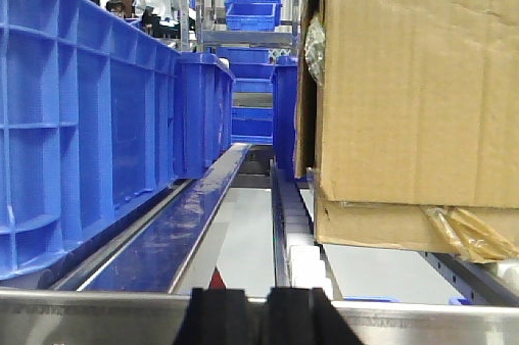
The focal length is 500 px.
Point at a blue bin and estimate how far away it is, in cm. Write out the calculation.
Pixel: (284, 77)
Endpoints: (284, 56), (284, 173)
Size in the image = 173 − 56 = 117 px
Real size ≈ 16.4 cm
Depth = focal length × real size ÷ size in the image = 500 × 16.4 ÷ 117 = 70.1 cm
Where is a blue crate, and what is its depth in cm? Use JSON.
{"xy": [53, 107], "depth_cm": 29.1}
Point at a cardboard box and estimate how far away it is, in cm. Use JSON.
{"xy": [447, 102], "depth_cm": 35.1}
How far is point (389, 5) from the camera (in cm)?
34.8
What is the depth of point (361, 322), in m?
0.20
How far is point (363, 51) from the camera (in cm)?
35.4
